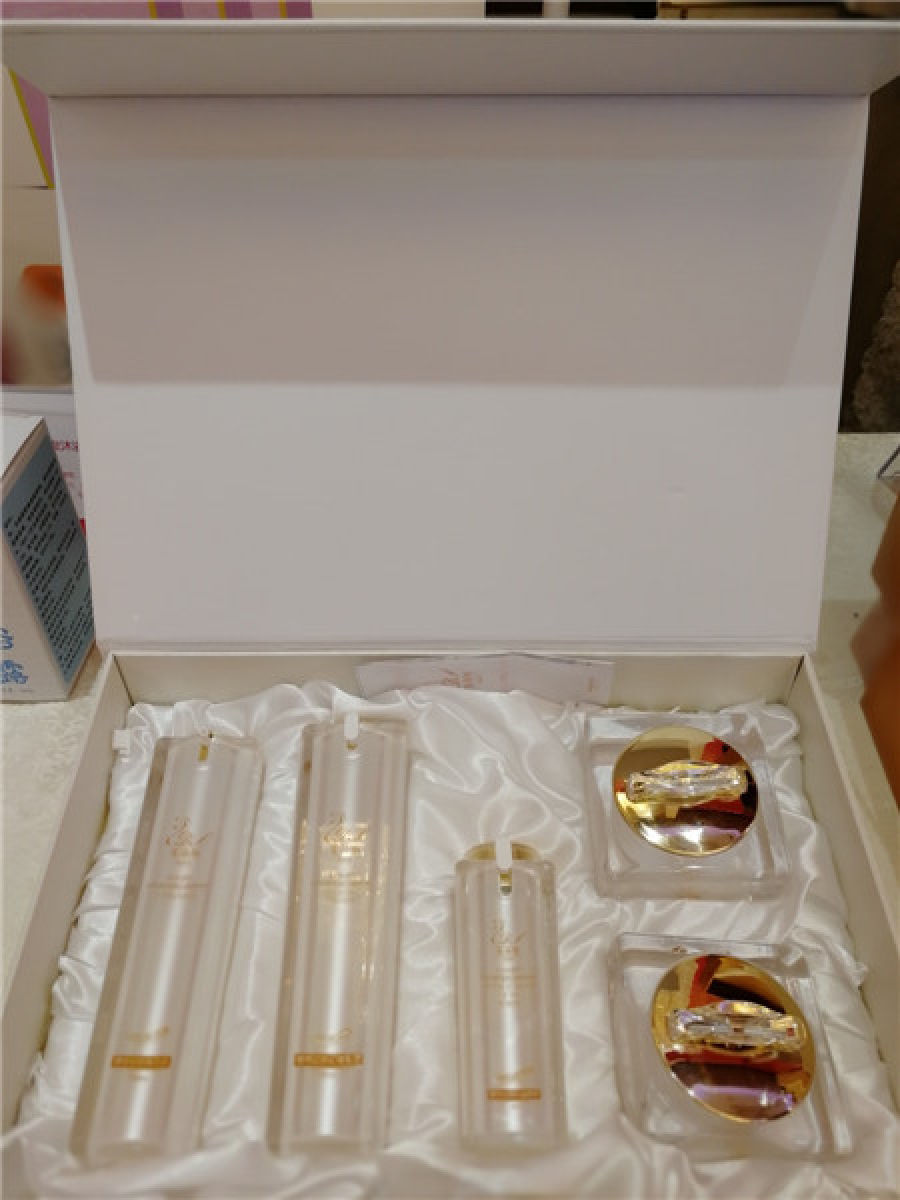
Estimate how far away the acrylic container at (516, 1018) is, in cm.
35.6
